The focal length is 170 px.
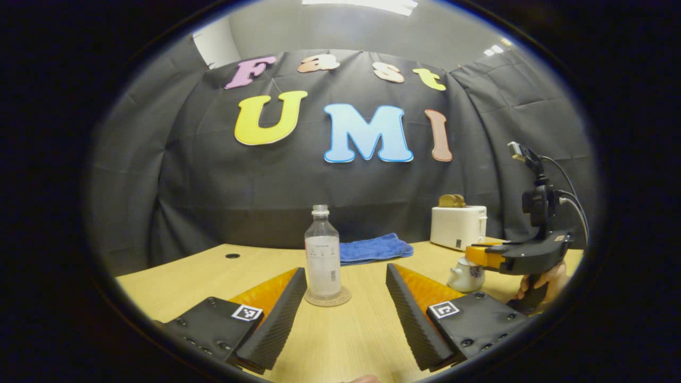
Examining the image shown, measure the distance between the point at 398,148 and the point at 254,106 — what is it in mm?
707

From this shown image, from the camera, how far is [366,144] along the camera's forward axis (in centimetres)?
65.0

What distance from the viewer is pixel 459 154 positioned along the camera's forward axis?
0.704m

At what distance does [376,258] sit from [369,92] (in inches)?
32.82

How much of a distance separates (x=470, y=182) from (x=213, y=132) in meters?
1.315

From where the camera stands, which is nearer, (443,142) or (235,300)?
(235,300)

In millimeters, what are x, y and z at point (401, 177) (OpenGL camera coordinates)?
(256, 82, -665)

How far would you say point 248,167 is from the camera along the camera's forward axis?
62.0cm

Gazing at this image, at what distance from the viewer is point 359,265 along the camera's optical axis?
46.0cm

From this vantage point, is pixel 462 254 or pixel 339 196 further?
pixel 339 196

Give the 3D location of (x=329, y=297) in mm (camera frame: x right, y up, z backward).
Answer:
(-20, -218, -268)

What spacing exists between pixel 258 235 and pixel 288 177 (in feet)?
0.965

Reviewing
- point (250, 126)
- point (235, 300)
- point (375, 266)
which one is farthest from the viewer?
point (250, 126)

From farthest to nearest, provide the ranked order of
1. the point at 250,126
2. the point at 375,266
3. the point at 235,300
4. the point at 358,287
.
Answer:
the point at 250,126 → the point at 375,266 → the point at 358,287 → the point at 235,300

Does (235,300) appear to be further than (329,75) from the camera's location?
No

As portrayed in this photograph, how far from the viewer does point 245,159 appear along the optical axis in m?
0.621

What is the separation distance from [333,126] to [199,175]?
663mm

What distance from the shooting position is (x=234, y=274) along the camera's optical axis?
341 millimetres

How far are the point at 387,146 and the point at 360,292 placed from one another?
0.597 meters

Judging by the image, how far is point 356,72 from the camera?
70.5 centimetres

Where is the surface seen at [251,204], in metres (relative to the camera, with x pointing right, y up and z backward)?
(-0.351, -0.041, -0.613)

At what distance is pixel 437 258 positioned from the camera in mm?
438

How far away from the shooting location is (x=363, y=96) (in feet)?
2.258
